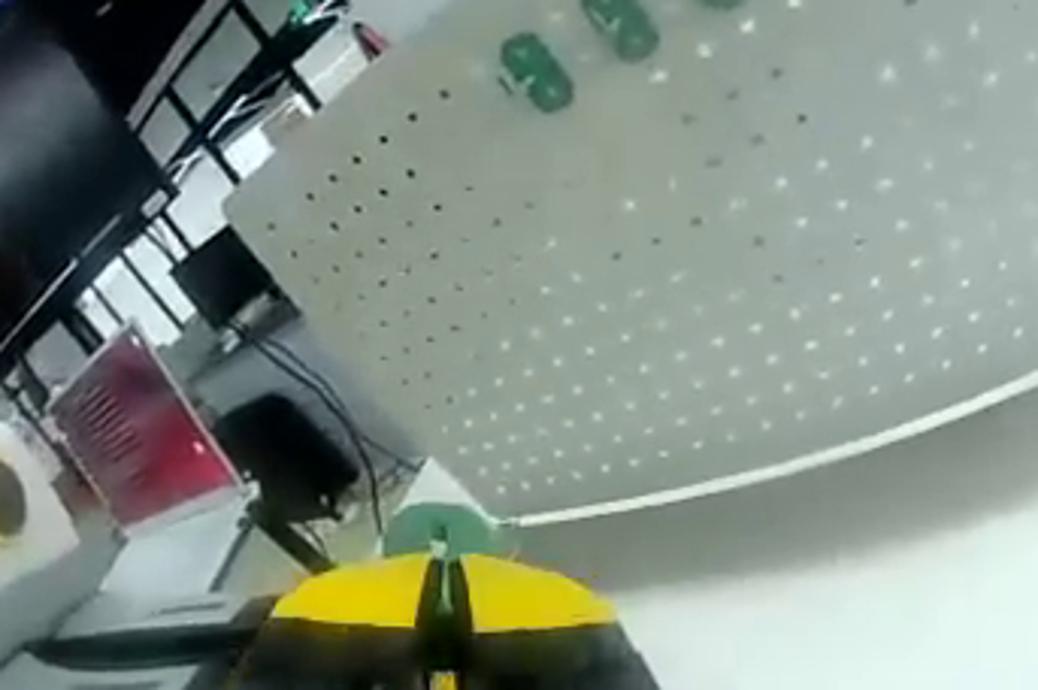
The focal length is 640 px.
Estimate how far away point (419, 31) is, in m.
0.33
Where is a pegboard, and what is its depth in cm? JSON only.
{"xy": [891, 180], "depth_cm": 25.9}
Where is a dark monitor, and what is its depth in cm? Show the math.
Pixel: (219, 276)
Opposite edges: (200, 249), (244, 307)
Size in the image = √((244 − 200)² + (307 − 249)²) = 73 px
Physical size ≈ 33.7 cm
Distance = focal length × physical size / size in the image = 640 × 33.7 / 73 = 295.5 cm
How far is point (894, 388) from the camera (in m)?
0.31
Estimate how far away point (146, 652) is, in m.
0.14
